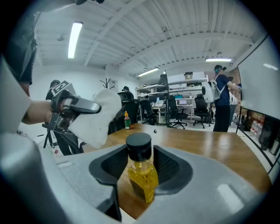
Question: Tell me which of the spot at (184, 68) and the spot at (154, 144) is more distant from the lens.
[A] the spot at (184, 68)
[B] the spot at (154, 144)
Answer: A

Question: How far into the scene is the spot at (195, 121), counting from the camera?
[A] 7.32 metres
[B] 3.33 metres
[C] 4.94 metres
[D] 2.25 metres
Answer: D

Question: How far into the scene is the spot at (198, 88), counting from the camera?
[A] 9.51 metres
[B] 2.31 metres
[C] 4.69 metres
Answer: B

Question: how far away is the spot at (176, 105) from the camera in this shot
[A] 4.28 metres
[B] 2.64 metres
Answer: B

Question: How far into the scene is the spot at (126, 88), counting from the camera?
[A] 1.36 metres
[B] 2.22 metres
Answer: B

